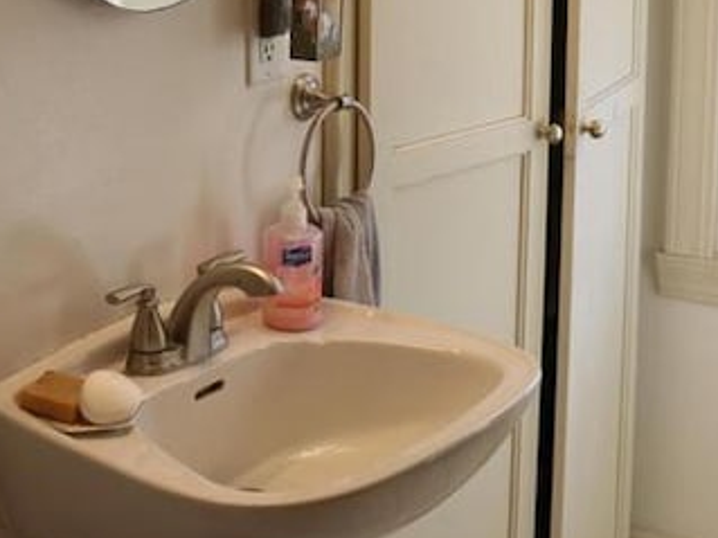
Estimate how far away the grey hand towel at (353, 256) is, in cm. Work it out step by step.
Edges: (355, 192), (364, 306)
Real size ≈ 15.0 cm
Size in the image = √((364 - 355)² + (306 - 192)²) = 114 px
Focal length ≈ 1850 px
Distance = focal length × real size / size in the image = 1850 × 15.0 / 114 = 243.4 cm
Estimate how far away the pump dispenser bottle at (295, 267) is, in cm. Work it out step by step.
Edges: (293, 183), (293, 333)
Real size ≈ 18.6 cm
Size in the image = 333 - 183 = 150 px
Distance = focal length × real size / size in the image = 1850 × 18.6 / 150 = 229.4 cm
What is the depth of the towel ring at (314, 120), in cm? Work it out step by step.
Edges: (305, 80), (319, 223)
Real size ≈ 18.8 cm
Size in the image = √((319 - 305)² + (223 - 80)²) = 144 px
Distance = focal length × real size / size in the image = 1850 × 18.8 / 144 = 241.5 cm
